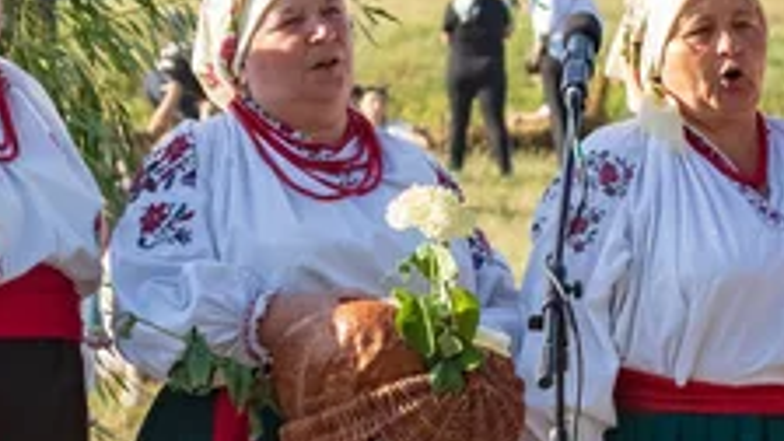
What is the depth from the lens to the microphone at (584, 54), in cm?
921.9
